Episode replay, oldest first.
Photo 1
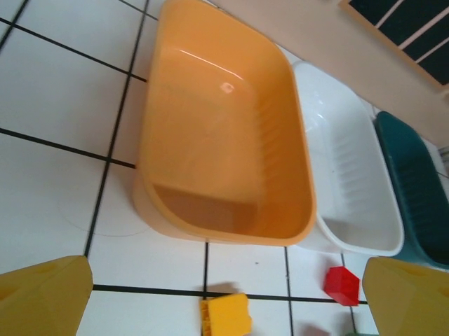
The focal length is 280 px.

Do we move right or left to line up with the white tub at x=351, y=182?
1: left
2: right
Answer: 2: right
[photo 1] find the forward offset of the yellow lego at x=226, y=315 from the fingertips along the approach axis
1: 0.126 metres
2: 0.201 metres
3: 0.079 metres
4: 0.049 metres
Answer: 3: 0.079 metres
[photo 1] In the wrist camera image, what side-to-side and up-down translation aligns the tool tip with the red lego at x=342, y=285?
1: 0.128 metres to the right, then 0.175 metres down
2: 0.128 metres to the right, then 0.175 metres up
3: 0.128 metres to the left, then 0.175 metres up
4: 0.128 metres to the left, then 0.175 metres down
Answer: 1: 0.128 metres to the right, then 0.175 metres down
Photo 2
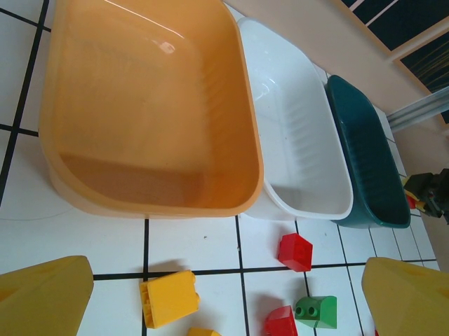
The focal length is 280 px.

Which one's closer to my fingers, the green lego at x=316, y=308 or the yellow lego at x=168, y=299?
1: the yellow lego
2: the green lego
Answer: 1: the yellow lego
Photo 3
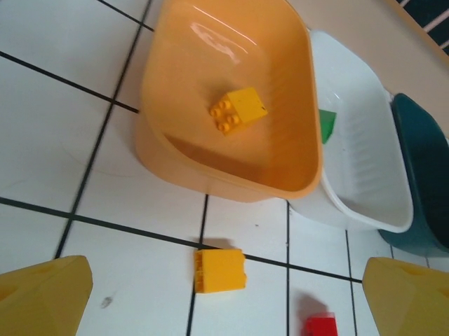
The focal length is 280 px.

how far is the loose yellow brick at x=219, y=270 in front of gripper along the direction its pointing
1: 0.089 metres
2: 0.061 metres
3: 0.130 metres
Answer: 1: 0.089 metres
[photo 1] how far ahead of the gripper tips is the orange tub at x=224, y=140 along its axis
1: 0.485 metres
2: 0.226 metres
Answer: 2: 0.226 metres
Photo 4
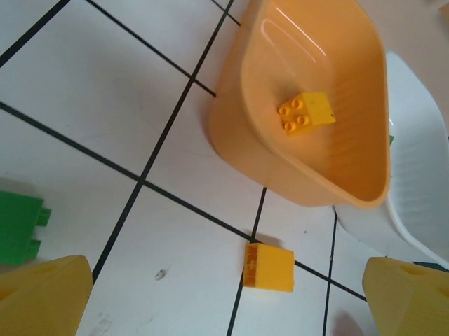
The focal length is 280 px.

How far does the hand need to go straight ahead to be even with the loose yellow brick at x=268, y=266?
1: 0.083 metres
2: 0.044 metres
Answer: 1: 0.083 metres
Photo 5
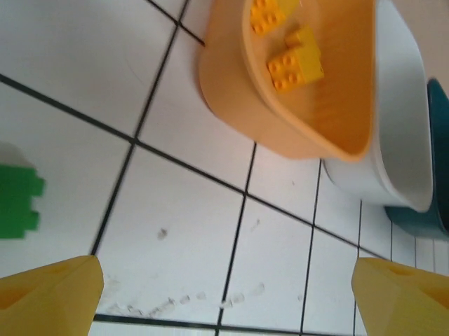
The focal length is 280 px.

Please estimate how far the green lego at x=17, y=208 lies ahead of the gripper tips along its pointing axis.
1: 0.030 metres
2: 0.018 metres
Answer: 1: 0.030 metres
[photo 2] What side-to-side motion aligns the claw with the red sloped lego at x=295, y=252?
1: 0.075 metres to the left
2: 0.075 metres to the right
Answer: 2: 0.075 metres to the right
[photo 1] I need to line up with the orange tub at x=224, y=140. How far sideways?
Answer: 0.001 metres to the left
